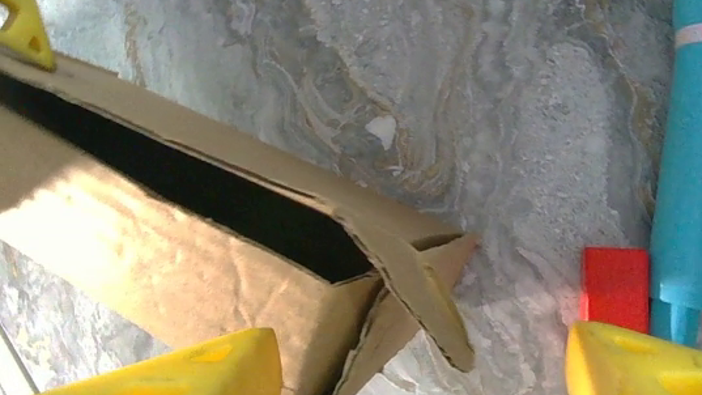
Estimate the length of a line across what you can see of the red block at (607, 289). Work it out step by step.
Actual size ~ 3.1 cm
Opposite edges: (582, 288), (648, 291)
Size in pixels = sqrt((648 - 582)**2 + (291 - 288)**2) = 66 px
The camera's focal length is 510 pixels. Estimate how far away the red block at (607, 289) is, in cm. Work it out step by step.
Depth = focal length * actual size / size in pixels = 510 * 3.1 / 66 = 24.0 cm
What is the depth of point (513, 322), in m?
0.285
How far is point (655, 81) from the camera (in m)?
0.291
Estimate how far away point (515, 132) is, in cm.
30.4
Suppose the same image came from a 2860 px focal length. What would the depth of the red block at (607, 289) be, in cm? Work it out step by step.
Depth = focal length * actual size / size in pixels = 2860 * 3.1 / 66 = 134.3 cm
